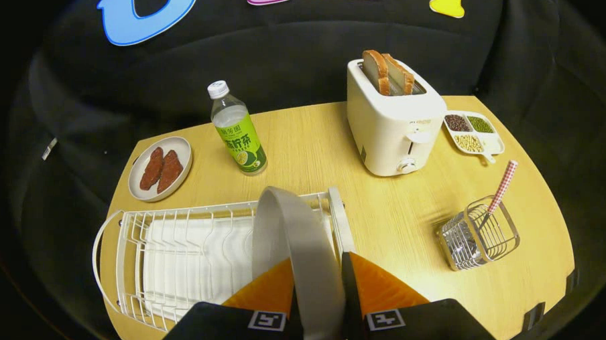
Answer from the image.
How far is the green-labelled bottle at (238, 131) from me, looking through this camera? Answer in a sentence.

The green-labelled bottle at (238, 131) sits 33.1 centimetres from the camera.

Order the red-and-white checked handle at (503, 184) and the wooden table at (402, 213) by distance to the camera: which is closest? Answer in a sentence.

Comparing the red-and-white checked handle at (503, 184) and the wooden table at (402, 213), the smaller distance from the camera belongs to the red-and-white checked handle.

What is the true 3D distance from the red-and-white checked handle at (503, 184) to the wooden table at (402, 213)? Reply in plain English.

Straight-line distance, the red-and-white checked handle at (503, 184) to the wooden table at (402, 213): 17.9 centimetres.

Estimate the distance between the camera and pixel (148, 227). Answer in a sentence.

From the lens, pixel (148, 227) is about 36.2 centimetres away.

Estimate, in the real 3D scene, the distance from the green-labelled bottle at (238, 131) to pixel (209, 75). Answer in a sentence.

The segment joining the green-labelled bottle at (238, 131) and pixel (209, 75) has a length of 29.8 centimetres.

